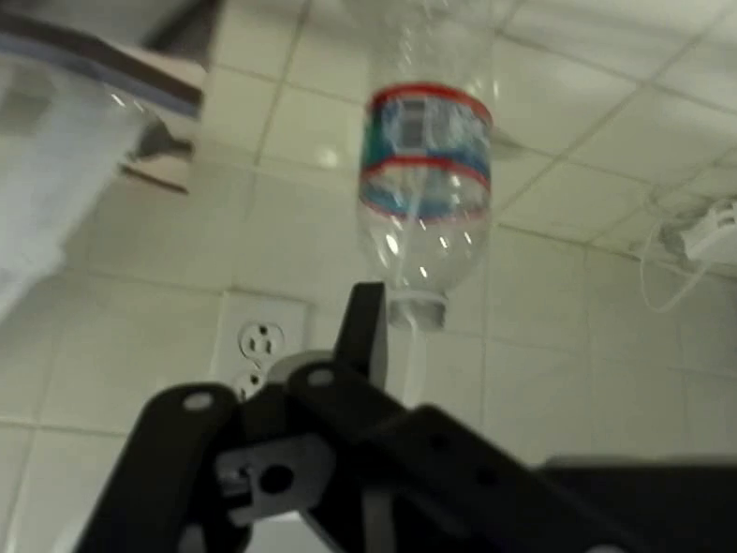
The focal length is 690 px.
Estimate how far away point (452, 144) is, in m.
0.299
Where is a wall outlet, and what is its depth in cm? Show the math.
Pixel: (264, 321)
Edges: (216, 339), (297, 353)
Size in the image = sqrt((297 - 216)^2 + (353 - 339)^2) = 82 px
Real size ≈ 6.2 cm
Depth = focal length * real size / size in the image = 690 * 6.2 / 82 = 52.2 cm
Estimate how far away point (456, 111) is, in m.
0.305
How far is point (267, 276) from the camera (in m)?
0.559
